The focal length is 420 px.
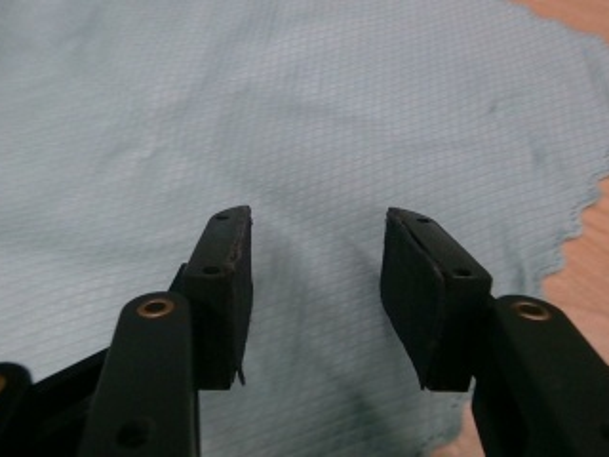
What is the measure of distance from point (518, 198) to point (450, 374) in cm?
7.4

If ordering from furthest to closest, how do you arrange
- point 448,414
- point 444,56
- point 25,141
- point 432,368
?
point 444,56, point 25,141, point 448,414, point 432,368

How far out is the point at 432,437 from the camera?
96 millimetres

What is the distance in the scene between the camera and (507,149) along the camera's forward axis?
135mm

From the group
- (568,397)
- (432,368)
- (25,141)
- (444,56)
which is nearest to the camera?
(568,397)

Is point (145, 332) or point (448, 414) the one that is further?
point (448, 414)

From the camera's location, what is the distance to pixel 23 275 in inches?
4.32

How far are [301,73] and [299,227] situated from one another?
6.2cm

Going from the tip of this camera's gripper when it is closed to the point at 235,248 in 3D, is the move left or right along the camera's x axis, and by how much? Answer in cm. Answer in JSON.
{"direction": "left", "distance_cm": 1.7}

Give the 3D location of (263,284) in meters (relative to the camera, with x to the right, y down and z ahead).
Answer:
(-0.011, 0.015, 0.111)

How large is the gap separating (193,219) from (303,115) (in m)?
0.052

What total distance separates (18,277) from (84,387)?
0.218ft

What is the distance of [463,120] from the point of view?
0.139 m

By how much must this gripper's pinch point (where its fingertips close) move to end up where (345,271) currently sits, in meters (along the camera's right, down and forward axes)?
(0.008, 0.005, 0.001)

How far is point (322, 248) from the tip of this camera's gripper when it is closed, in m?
0.004

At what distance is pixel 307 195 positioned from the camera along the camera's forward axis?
0.124m

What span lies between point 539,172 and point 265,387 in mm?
104

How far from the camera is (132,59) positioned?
0.487ft

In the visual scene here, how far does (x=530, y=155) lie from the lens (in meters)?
0.134

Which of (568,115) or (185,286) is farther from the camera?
(568,115)

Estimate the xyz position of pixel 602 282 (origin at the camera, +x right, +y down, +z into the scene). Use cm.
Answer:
(8.0, 1.5, 11.5)

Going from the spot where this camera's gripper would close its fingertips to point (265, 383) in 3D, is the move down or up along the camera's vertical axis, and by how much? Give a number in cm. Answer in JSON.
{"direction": "down", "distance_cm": 3.1}

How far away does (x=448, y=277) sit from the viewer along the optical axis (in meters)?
0.070

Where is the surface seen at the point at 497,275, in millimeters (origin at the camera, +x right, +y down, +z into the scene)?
(52, 13, 115)

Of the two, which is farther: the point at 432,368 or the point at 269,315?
the point at 269,315

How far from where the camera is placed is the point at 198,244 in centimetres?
7.9

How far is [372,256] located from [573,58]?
11.2 cm
